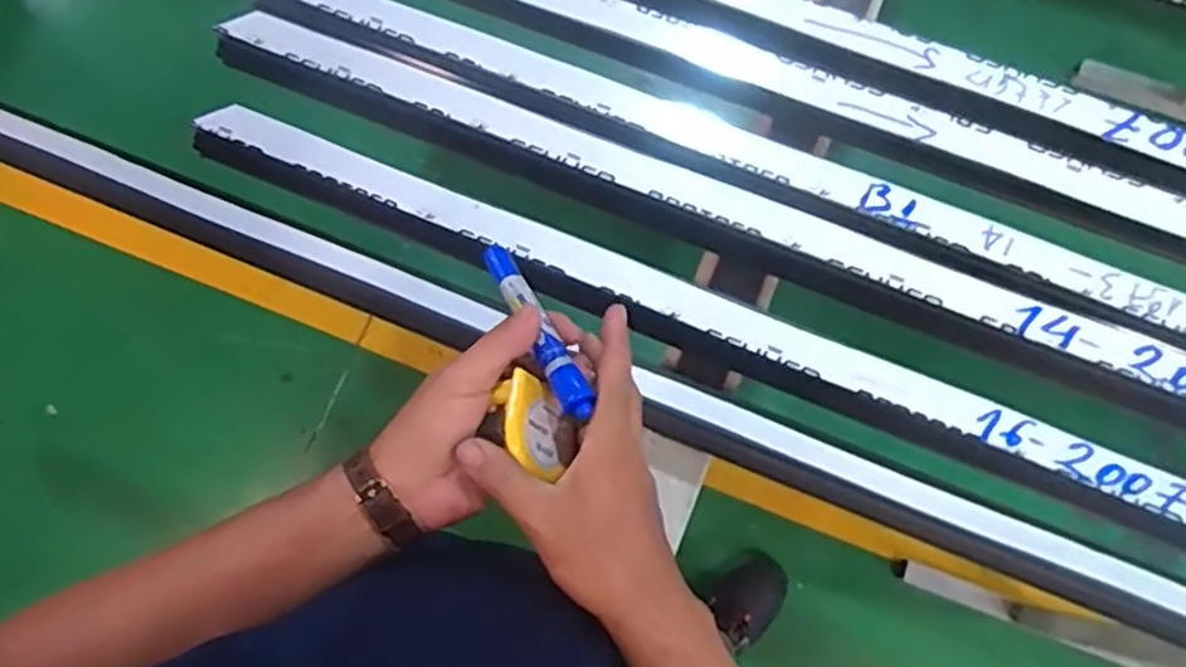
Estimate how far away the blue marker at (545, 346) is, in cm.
50.5
